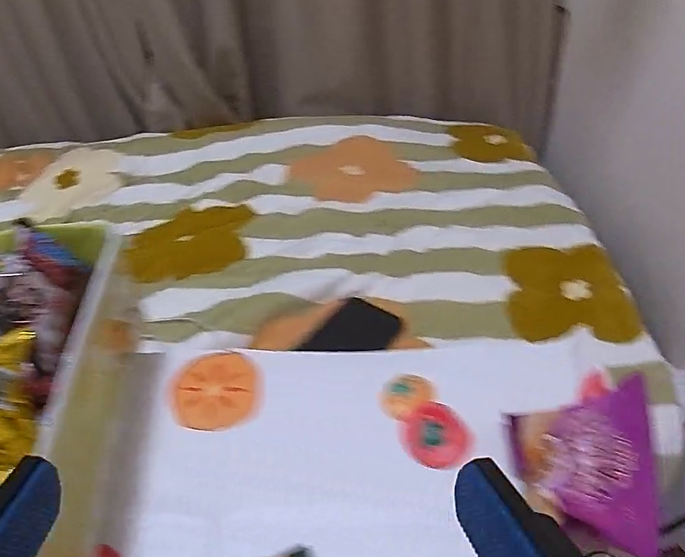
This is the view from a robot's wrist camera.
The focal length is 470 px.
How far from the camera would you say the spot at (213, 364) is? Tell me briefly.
It's 0.418 metres away.

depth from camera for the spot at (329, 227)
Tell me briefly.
The spot at (329, 227) sits about 0.905 metres away.

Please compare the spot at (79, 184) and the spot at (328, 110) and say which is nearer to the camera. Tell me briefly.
The spot at (79, 184), it seems.

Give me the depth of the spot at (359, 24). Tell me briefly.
It's roughly 1.221 metres from the lens.

